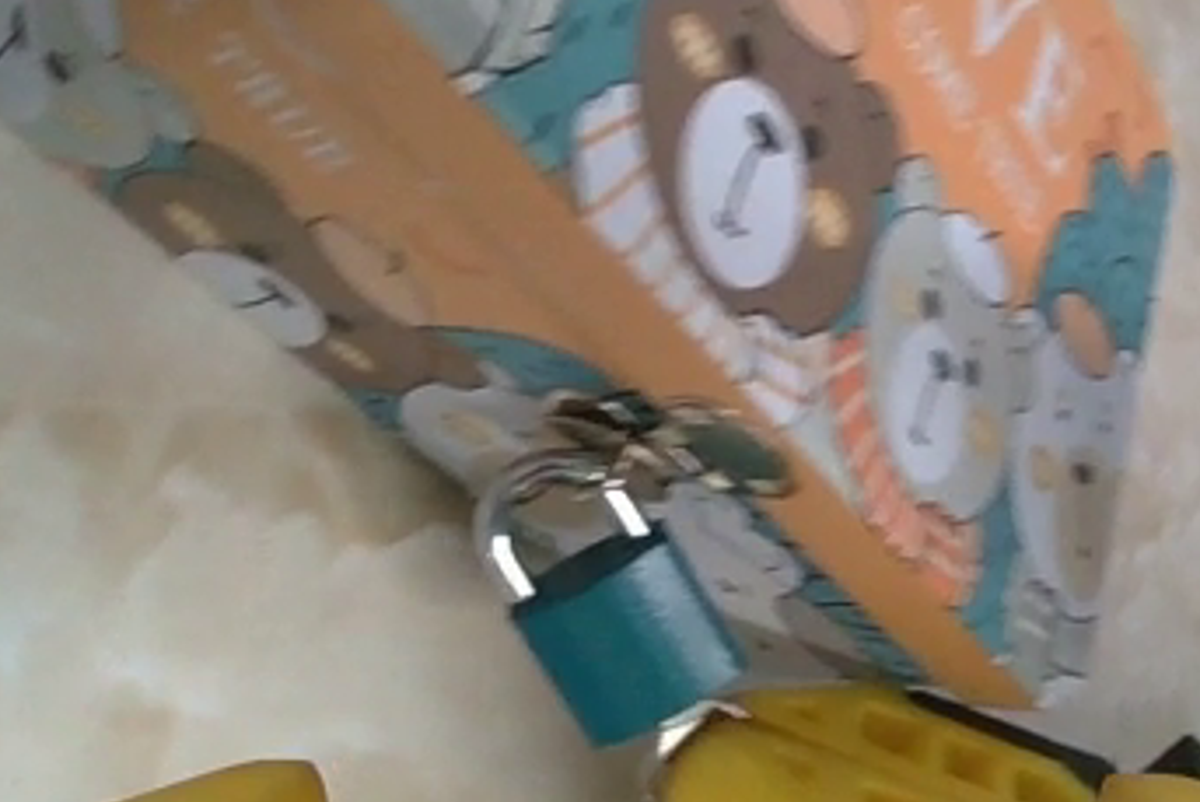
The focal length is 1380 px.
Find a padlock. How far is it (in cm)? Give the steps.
Pixel: (627, 639)
Opposite edges: (514, 466), (679, 713)
Size in pixels = √((679 − 514)² + (713 − 466)²) = 297 px
Real size ≈ 4.0 cm
Distance from the camera = focal length × real size / size in pixels = 1380 × 4.0 / 297 = 18.6 cm
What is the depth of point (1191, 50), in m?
0.513
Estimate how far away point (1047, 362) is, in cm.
22.3
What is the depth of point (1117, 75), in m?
0.258
